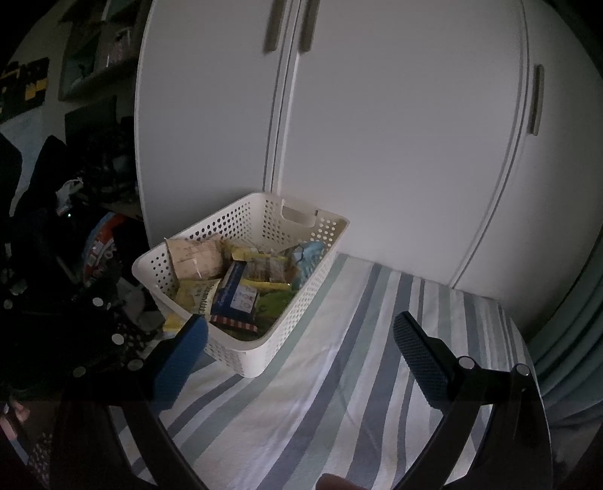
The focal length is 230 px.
depth from camera for the white wardrobe at [377, 131] roughly 34.3 cm
What depth does the camera see the striped cover at [339, 396] at? roughly 24.9 cm
Give me the depth of the spot at pixel [299, 301]. roughly 24.8 cm
Is the spot at pixel [149, 244] in excess of 100 cm from the lens? nope
Next: the spot at pixel [229, 169] or the spot at pixel [371, 158], which is closer to the camera? the spot at pixel [371, 158]
Estimate the camera's range to the spot at pixel [214, 383]. roughly 22.7 cm
Now find how far the white wardrobe at [377, 131] is from the striped cover at [339, 396]. roughly 40.3 cm
Tell me the distance from the viewpoint to the spot at pixel [371, 397]. roughly 24.9 cm
